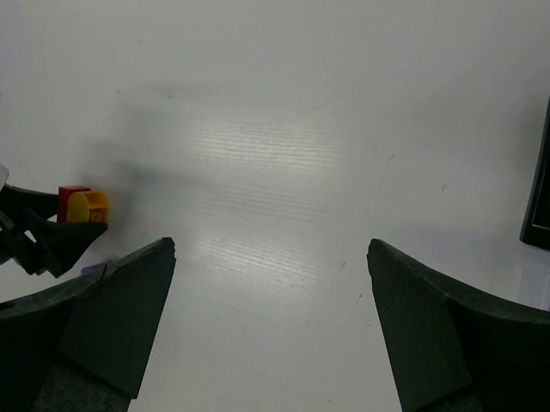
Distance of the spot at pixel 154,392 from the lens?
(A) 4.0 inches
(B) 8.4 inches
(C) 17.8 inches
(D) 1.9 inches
(C)
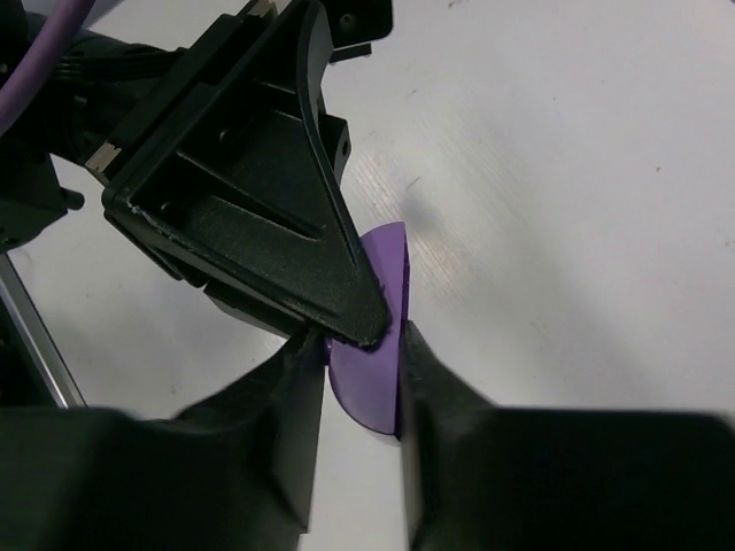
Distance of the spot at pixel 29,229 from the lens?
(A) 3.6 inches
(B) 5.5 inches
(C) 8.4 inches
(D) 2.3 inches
(C)
